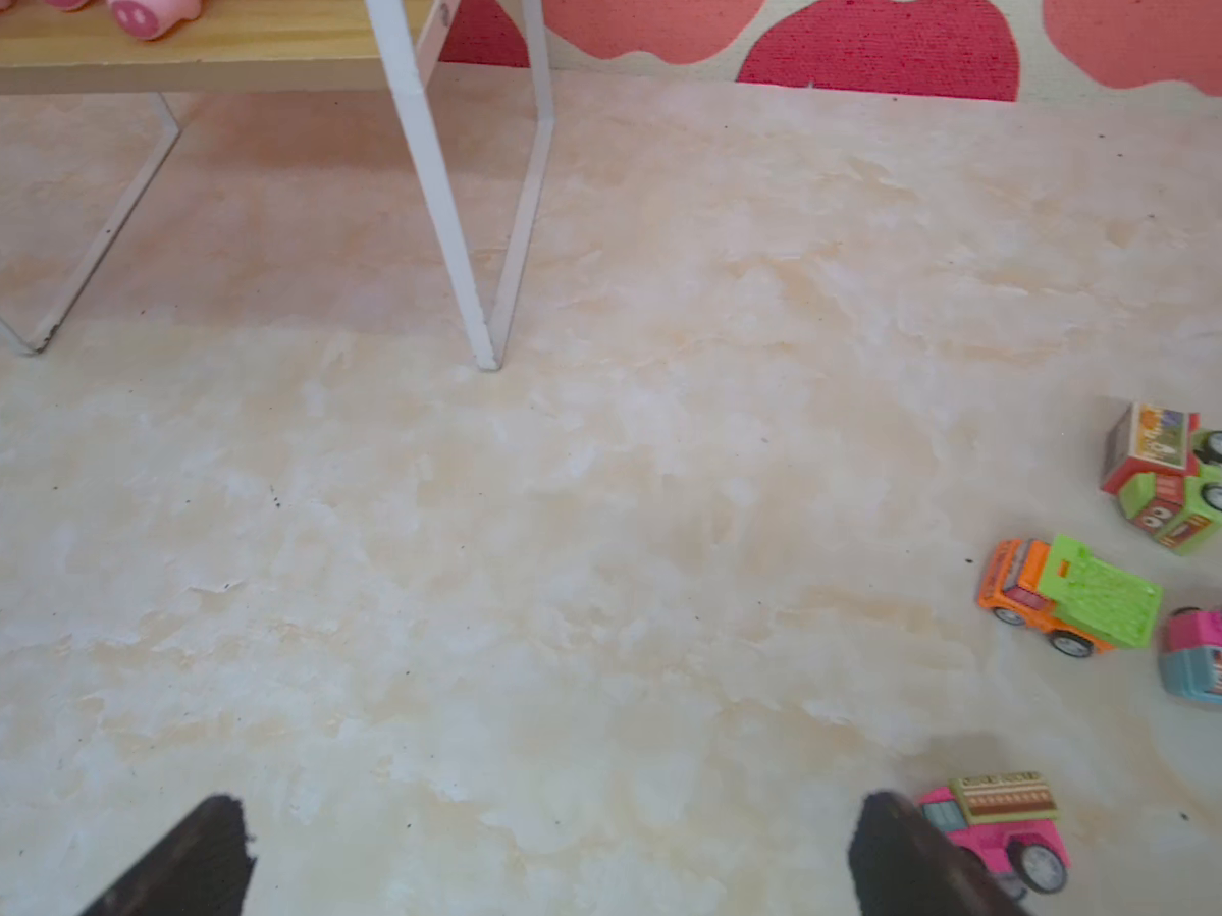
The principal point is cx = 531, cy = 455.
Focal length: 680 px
What are the camera-frame x, y, z coordinates of the green-and-orange toy truck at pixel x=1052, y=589, in meters? The axes are x forward, y right, z up.
(0.253, 0.187, -0.053)

